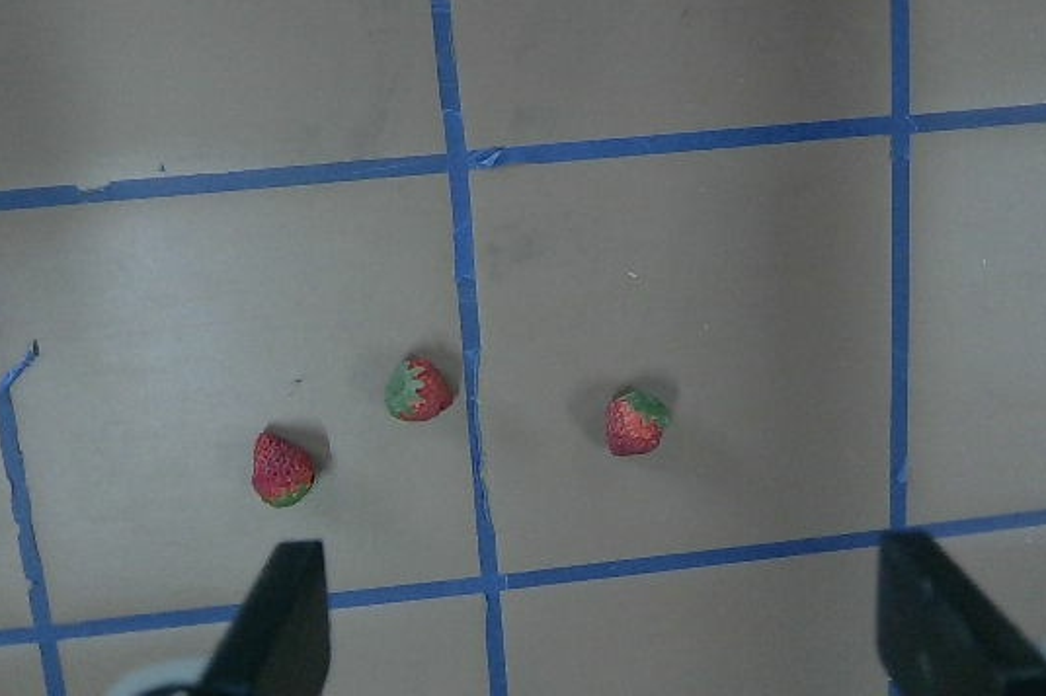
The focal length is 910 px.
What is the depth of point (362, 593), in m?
0.501
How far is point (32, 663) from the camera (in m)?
0.490
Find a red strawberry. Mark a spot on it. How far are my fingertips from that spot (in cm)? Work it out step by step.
Where the fingertips would meet: pixel (597, 556), depth ≈ 16.0 cm
Red strawberry: pixel (283, 470), depth ≈ 45.7 cm
Ahead = object depth - fingertip depth = 45.7 - 16.0 = 29.7 cm
Right of the fingertips ≈ -13.5 cm
Down from the fingertips ≈ 6.4 cm
Straight-line distance = √(ahead² + right² + down²) = √(29.7² + (-13.5)² + 6.4²) = 33.2 cm
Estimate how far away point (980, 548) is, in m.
0.528
